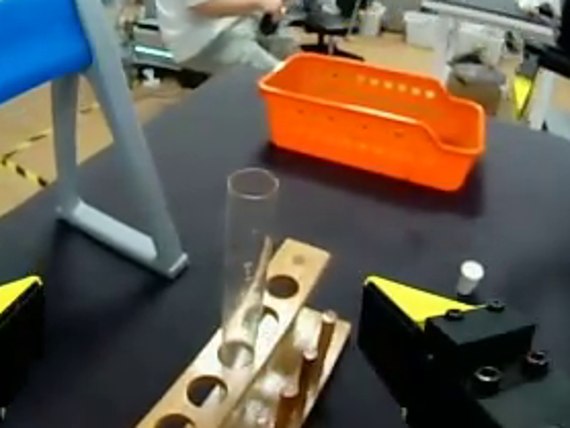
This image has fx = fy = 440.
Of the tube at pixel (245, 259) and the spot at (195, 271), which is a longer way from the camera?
spot at (195, 271)
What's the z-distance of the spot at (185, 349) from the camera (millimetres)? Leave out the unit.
338
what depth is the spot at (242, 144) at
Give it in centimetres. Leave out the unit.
58.9
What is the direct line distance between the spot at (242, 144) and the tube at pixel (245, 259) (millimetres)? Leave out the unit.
423
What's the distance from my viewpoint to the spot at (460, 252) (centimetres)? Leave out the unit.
44.2
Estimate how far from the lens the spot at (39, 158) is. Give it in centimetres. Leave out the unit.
186.4
